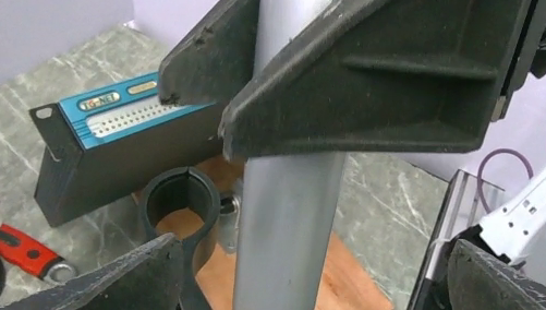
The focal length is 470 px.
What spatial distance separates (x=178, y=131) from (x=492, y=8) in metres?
0.371

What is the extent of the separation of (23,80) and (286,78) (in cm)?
81.1

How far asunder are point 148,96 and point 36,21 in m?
0.501

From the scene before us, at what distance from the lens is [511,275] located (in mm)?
102

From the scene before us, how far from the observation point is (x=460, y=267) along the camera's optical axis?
125 millimetres

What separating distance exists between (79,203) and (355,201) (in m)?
0.398

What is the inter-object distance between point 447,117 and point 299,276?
0.076m

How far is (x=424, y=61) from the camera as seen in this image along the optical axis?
12.7cm

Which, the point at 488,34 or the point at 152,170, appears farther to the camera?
the point at 152,170

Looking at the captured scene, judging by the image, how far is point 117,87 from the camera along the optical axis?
400 millimetres

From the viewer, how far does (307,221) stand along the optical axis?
0.517 ft

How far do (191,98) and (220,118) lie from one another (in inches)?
14.22

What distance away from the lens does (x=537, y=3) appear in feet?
0.427

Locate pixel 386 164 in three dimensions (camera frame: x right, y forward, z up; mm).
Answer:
(203, 822, -17)

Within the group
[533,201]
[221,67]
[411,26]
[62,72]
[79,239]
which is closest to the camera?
[411,26]

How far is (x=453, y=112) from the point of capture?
0.466ft

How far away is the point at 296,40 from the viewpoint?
4.55 inches

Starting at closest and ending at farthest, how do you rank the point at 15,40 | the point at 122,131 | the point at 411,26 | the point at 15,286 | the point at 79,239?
the point at 411,26 → the point at 122,131 → the point at 15,286 → the point at 79,239 → the point at 15,40

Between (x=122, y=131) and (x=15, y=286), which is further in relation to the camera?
(x=15, y=286)

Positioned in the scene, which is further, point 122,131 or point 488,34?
point 122,131

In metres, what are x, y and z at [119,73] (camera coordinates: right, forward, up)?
(-0.262, 0.869, 0.139)

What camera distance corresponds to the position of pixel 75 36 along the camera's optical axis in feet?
2.933

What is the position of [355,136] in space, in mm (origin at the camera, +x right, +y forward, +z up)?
(23, 128, 5)
